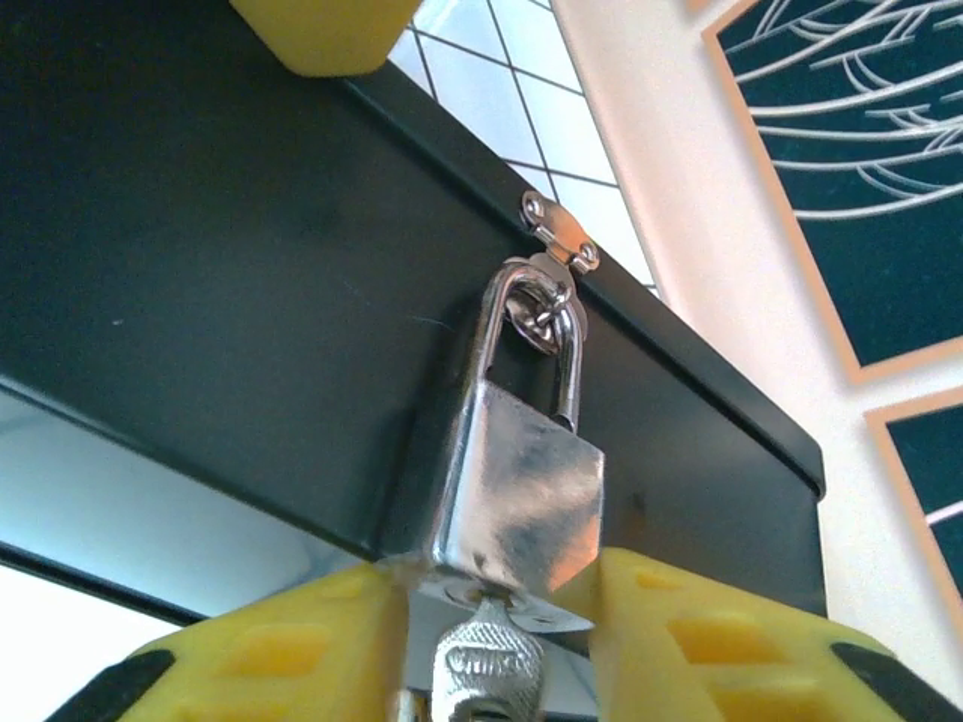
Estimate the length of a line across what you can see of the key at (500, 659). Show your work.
Physical span ≈ 1.4 cm
Opposite edges: (435, 659), (543, 659)
Apparent span = 543 - 435 = 108 px
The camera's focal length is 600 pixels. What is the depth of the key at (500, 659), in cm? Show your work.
Distance = focal length · physical span / apparent span = 600 · 1.4 / 108 = 7.8 cm
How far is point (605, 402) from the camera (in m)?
0.124
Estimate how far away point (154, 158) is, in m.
0.082
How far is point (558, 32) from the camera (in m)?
0.576
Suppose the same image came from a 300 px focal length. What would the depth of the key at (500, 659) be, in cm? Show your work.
Distance = focal length · physical span / apparent span = 300 · 1.4 / 108 = 3.9 cm
